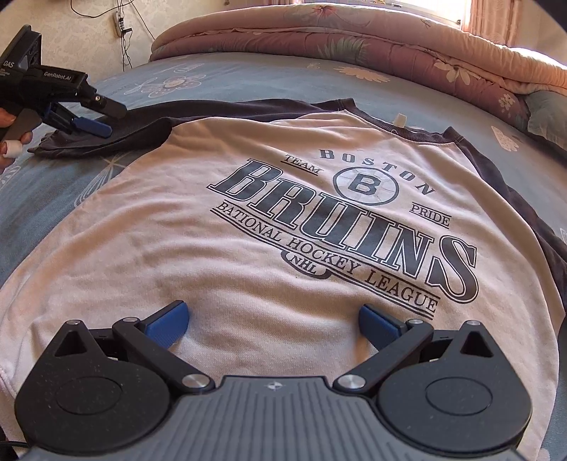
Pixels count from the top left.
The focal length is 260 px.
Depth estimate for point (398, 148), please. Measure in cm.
27.9 cm.
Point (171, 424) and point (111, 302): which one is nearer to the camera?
Point (171, 424).
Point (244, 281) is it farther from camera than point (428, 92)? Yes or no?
No.
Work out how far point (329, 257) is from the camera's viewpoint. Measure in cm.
17.3 cm.
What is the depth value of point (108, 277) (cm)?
16.6 cm.
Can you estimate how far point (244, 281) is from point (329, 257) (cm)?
5.8 cm.
